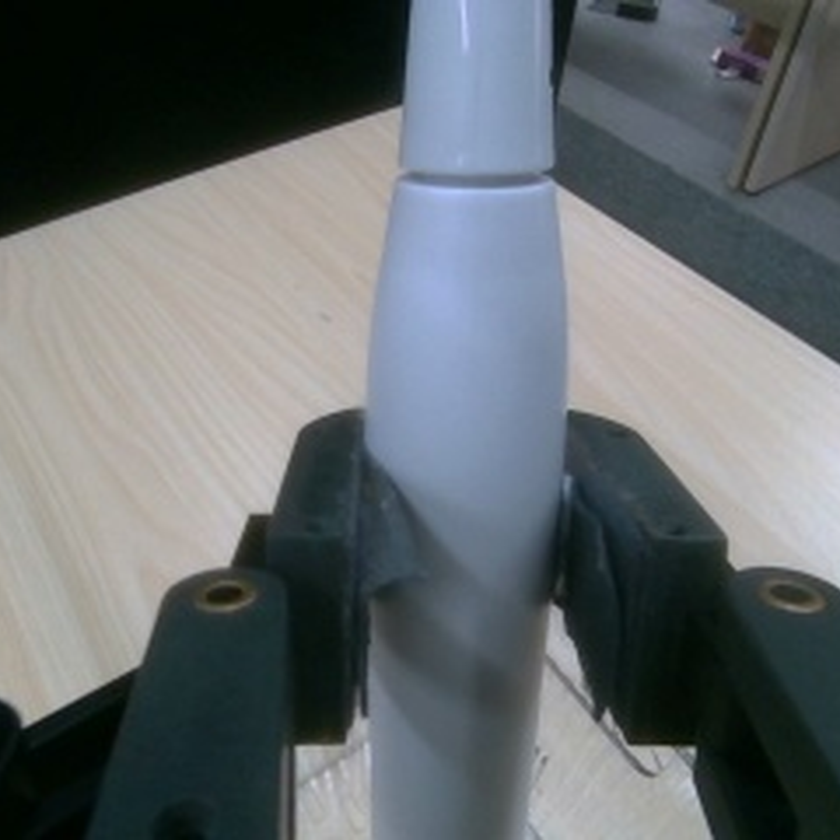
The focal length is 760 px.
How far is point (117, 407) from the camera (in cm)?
39.4
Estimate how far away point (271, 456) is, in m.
0.371
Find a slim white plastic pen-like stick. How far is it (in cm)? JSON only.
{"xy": [467, 390], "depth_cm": 8.4}
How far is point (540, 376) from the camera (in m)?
0.085
